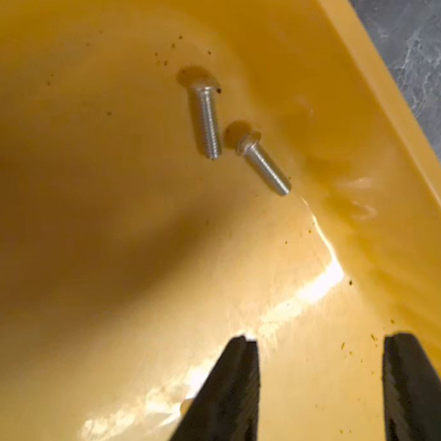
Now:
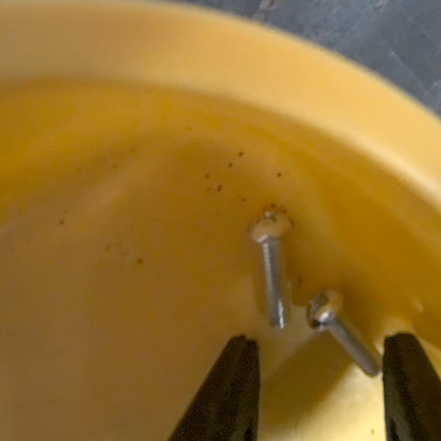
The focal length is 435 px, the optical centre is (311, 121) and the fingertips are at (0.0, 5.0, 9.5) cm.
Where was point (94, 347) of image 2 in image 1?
[75, 179]
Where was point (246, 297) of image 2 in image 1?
[188, 140]
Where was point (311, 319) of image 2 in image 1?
[239, 153]
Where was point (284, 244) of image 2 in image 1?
[217, 99]
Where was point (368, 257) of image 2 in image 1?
[275, 108]
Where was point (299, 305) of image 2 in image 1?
[229, 148]
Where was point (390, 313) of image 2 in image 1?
[295, 148]
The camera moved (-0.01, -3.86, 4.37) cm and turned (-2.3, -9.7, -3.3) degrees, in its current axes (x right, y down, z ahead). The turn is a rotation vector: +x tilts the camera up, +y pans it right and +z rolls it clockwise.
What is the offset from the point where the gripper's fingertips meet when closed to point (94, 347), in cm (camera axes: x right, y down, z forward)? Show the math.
Same point in image 1: (75, 179)
Lens distortion: small
Without the rotation = (75, 179) rotated by (2.3, 9.7, 3.3) degrees = (162, 147)
Parallax in y = 147 - 347 = -200 px
Pixels from centre = 147 - 121 = 26 px
Depth = (focal length * move down - pixels from centre * move ahead) / parallax = (435 * (-3.86) - 26 * 4.37) / (-200) = (-1679.1 - 113.62) / (-200) = -1792.72 / (-200) = 9.0 cm
Right of the camera ≈ -4.5 cm
Down from the camera ≈ 4.4 cm
From the fingertips = (right, down, depth) - fingertips = (-4.5, 4.4, 9.0) - (0.0, 5.0, 9.5) = (-4.5, -0.6, -0.5) cm
If I closed now, would that point be between the fingertips? maybe
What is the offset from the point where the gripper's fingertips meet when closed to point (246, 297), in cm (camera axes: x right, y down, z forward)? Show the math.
Same point in image 1: (188, 140)
Lens distortion: small
Without the rotation = (188, 140) rotated by (2.3, 9.7, 3.3) degrees = (264, 117)
Parallax in y = 117 - 297 = -180 px
Pixels from centre = 117 - 121 = -4 px
Depth = (focal length * move down - pixels from centre * move ahead) / parallax = (435 * (-3.86) - (-4) * 4.37) / (-180) = (-1679.1 - (-17.48)) / (-180) = -1661.62 / (-180) = 9.2 cm
Right of the camera ≈ -1.4 cm
Down from the camera ≈ 3.5 cm
From the fingertips = (right, down, depth) - fingertips = (-1.4, 3.5, 9.2) - (0.0, 5.0, 9.5) = (-1.4, -1.5, -0.3) cm
If I closed now, would that point be between the fingertips? maybe
